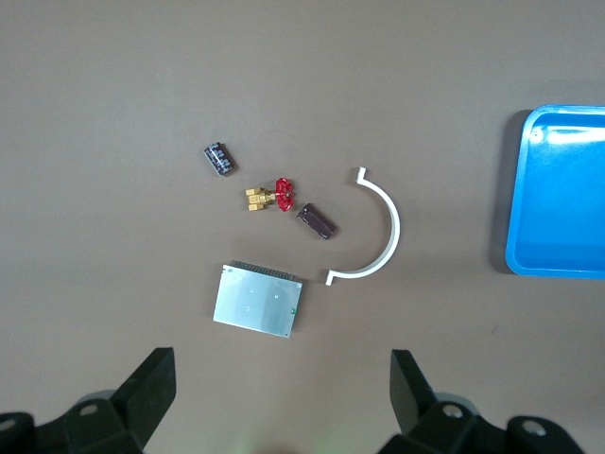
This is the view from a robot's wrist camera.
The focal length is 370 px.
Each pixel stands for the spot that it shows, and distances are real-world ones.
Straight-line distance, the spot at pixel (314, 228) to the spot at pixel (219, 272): 18.3 cm.
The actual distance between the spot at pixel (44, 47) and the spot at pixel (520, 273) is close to 83.4 cm.
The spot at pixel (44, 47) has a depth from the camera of 57.0 cm.
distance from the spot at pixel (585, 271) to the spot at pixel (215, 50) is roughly 68.3 cm
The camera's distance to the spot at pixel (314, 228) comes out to 58.9 cm.
